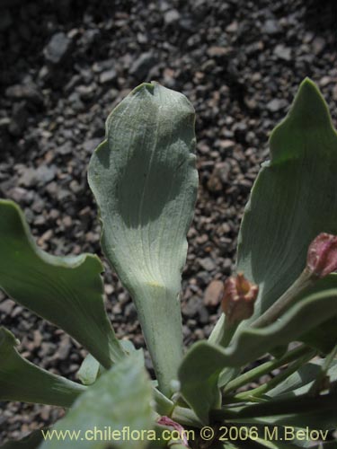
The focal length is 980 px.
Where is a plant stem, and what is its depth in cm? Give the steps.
Position in the image: (265, 368)
Endpoints: (223, 391), (309, 347)
Span in pixels = sqrt((309 - 223)**2 + (391 - 347)**2) = 97 px
Physical span ~ 2.0 cm
Depth = focal length * physical span / span in pixels = 980 * 2.0 / 97 = 20.2 cm
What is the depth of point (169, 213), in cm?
22.4
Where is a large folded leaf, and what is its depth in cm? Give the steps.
Position in the image: (150, 209)
Endpoints: (142, 85), (166, 392)
Span in pixels = sqrt((166 - 142)**2 + (392 - 85)**2) = 308 px
Physical span ~ 6.9 cm
Depth = focal length * physical span / span in pixels = 980 * 6.9 / 308 = 22.0 cm
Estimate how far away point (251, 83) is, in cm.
33.3
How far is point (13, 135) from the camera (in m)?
0.333
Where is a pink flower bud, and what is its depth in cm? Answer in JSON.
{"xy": [238, 298], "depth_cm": 18.3}
